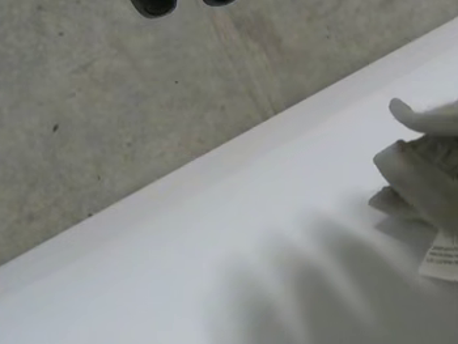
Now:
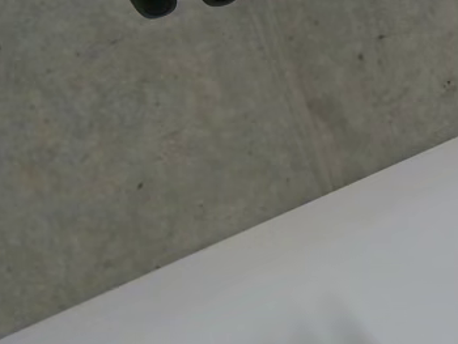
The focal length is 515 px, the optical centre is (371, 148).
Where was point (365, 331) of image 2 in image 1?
[299, 218]
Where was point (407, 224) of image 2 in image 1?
[348, 123]
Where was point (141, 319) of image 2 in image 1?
[66, 262]
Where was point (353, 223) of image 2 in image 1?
[293, 135]
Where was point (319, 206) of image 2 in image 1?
[260, 130]
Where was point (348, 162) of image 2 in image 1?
[287, 84]
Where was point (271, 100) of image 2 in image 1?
[192, 21]
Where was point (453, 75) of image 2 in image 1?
out of view
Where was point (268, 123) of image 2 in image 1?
[193, 47]
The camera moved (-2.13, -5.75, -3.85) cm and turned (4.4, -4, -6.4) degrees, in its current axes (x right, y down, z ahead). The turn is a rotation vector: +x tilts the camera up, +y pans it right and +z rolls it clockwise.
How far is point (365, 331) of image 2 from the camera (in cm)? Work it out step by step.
In image 1: (299, 218)
Lens distortion: small
With the camera's turn undone = (299, 218) rotated by (-4.4, 4, 6.4) degrees = (325, 251)
Shift in y = 251 - 331 = -80 px
Pixels from centre = 251 - 148 = 103 px
Depth = (focal length * move down - pixels from centre * move ahead) / shift = (515 * (-5.75) - 103 * (-3.85)) / (-80) = (-2961.25 - (-396.55)) / (-80) = -2564.7 / (-80) = 32.1 cm
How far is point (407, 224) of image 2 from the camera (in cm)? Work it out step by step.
In image 1: (348, 123)
Lens distortion: small
With the camera's turn undone = (348, 123) rotated by (-4.4, 4, 6.4) degrees = (385, 162)
Shift in y = 162 - 224 = -62 px
Pixels from centre = 162 - 148 = 14 px
Depth = (focal length * move down - pixels from centre * move ahead) / shift = (515 * (-5.75) - 14 * (-3.85)) / (-62) = (-2961.25 - (-53.9)) / (-62) = -2907.35 / (-62) = 46.9 cm
